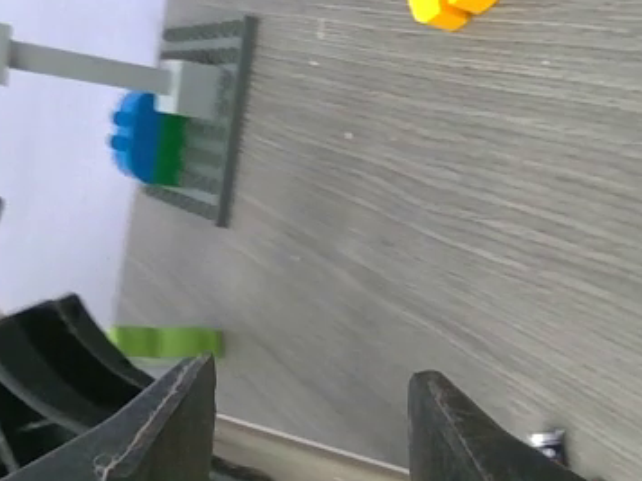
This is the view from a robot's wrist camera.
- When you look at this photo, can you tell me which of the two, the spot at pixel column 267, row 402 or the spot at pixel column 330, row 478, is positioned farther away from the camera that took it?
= spot at pixel column 267, row 402
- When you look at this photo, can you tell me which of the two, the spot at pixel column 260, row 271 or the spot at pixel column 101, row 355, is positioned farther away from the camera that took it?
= spot at pixel column 260, row 271
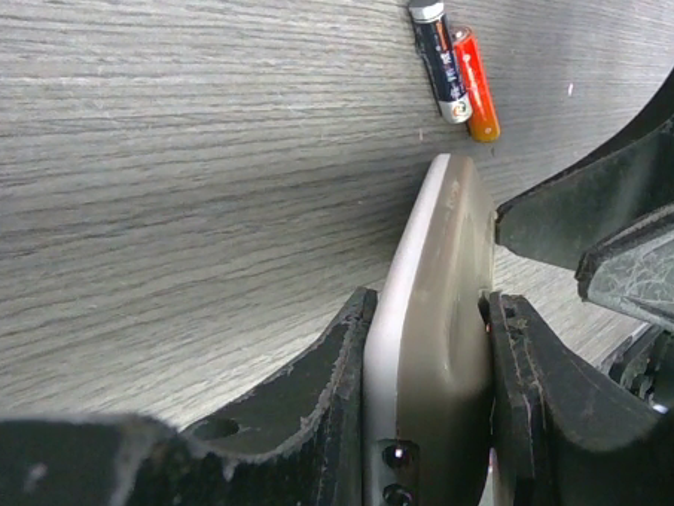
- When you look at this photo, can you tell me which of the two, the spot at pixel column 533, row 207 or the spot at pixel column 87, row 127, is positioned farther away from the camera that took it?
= spot at pixel column 533, row 207
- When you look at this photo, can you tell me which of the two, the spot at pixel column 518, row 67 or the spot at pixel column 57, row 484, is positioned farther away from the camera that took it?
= spot at pixel column 518, row 67
